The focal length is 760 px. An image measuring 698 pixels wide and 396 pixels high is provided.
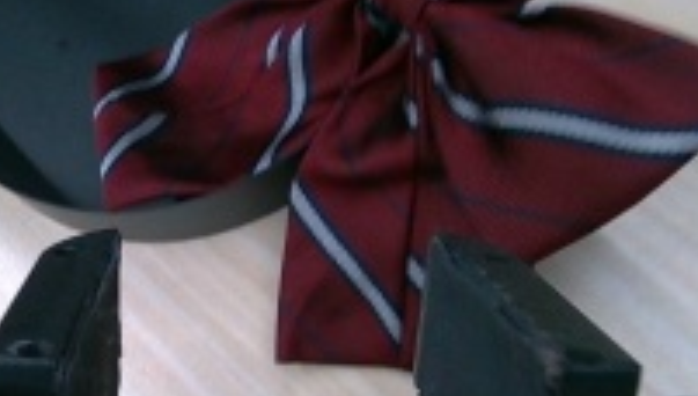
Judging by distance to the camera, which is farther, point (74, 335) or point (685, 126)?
point (685, 126)

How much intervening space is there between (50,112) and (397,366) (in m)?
0.13

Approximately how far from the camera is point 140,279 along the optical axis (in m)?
0.21

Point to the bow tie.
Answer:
(435, 112)

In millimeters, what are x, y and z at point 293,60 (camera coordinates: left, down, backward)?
(15, -35, -194)

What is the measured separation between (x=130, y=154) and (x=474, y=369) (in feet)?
0.41

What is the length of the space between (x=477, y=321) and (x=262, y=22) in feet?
0.45

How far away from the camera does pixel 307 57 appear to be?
192mm

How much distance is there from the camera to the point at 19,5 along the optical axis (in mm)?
238

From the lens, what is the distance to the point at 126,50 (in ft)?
0.75

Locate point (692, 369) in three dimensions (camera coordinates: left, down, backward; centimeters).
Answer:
(-7.9, 4.1, -19.3)

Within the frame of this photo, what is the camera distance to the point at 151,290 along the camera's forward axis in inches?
8.10

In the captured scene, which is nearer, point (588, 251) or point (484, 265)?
point (484, 265)

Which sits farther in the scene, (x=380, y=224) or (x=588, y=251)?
(x=588, y=251)

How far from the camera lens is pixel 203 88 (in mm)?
211

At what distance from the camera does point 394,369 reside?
19.6cm

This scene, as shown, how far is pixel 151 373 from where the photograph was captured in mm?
198

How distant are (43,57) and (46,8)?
18mm
